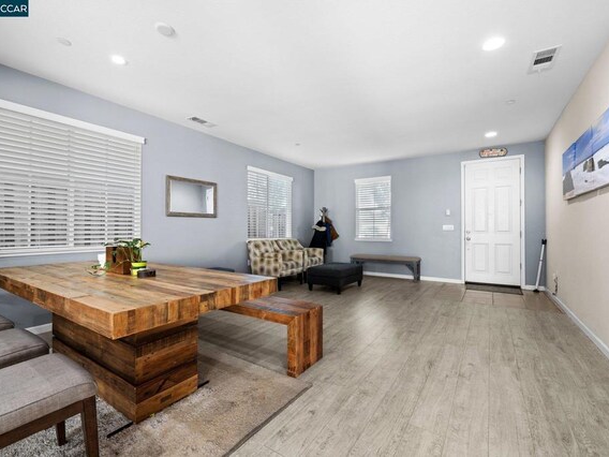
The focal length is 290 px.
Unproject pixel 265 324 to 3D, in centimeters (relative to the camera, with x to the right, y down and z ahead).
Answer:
(-44, 107, 324)

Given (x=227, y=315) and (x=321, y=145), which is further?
(x=321, y=145)

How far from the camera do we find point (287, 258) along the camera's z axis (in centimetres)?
551

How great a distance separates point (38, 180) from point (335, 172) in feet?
18.6

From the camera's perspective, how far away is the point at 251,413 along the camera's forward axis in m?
1.69

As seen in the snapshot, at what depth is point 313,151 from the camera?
5.85m

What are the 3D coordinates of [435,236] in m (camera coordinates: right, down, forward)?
(2.73, 0.16, 6.02)

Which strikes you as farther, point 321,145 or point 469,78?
point 321,145

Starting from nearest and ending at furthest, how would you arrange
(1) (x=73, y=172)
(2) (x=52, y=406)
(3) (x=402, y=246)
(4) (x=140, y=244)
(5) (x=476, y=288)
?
(2) (x=52, y=406), (4) (x=140, y=244), (1) (x=73, y=172), (5) (x=476, y=288), (3) (x=402, y=246)

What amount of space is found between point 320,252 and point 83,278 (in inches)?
185

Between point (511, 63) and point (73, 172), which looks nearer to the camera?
point (511, 63)

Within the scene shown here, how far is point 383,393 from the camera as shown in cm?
192

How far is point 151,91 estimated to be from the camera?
333 cm

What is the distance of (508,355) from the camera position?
2.47m

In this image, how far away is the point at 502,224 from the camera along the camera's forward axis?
5.41 meters

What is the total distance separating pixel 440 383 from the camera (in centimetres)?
204

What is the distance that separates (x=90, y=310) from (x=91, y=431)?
0.50 meters

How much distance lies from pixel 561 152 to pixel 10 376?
5.57 meters

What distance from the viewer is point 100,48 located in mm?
2540

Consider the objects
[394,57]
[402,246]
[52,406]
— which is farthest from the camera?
[402,246]

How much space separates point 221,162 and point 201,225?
1.19 m

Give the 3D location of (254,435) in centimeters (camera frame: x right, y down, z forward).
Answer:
(-26, 109, 153)

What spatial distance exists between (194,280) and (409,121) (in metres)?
3.76
